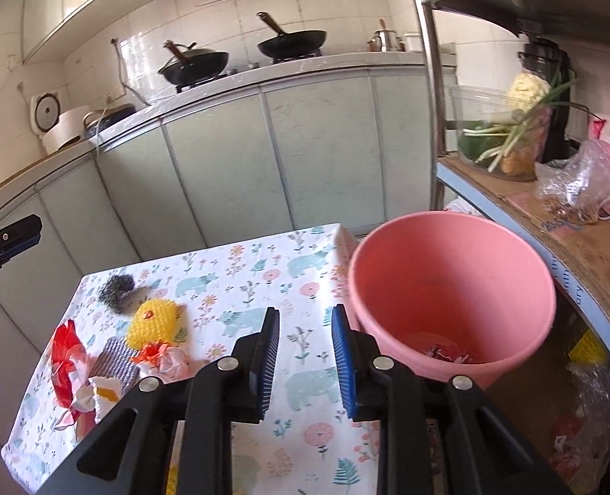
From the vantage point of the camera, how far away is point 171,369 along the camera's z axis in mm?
204

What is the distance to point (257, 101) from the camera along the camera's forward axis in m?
0.820

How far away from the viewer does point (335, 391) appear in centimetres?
19.6

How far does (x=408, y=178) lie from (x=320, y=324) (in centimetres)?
94.5

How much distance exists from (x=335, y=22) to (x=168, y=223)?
1361 mm

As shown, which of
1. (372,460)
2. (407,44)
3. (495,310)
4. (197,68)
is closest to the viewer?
(372,460)

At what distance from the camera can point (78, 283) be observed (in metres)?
0.692

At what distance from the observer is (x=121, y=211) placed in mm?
983

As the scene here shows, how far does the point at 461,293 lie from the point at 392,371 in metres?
0.335

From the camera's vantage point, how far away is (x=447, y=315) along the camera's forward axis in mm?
367

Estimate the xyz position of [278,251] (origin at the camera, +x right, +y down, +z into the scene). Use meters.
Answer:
(-0.037, 0.006, 0.370)

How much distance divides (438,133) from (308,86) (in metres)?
0.533

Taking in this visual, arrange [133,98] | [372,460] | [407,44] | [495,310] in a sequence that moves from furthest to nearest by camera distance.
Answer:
[133,98] → [407,44] → [495,310] → [372,460]

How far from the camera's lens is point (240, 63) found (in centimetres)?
116.0

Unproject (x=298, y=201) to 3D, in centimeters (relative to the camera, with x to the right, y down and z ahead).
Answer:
(-2.6, -18.6, 105.1)

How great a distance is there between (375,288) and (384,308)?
4.3 cm

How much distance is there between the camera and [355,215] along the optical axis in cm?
111.2

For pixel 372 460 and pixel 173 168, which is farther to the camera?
pixel 173 168

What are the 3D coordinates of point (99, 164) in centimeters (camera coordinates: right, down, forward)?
(-88.9, -35.7, 84.8)

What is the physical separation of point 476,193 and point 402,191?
698 millimetres

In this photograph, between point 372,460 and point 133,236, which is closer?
point 372,460

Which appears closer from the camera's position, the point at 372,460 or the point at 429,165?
the point at 372,460

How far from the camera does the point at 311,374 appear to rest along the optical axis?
216mm
